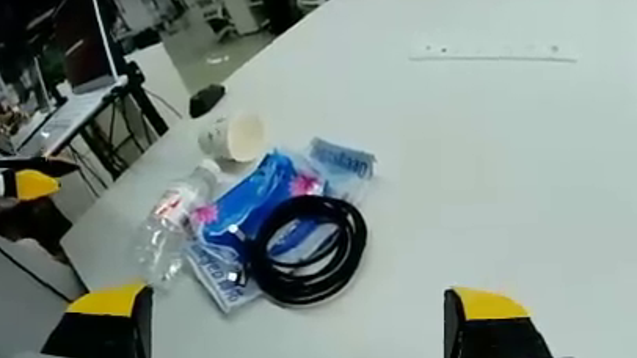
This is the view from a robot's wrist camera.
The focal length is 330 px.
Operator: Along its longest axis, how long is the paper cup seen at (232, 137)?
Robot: 9.2 cm
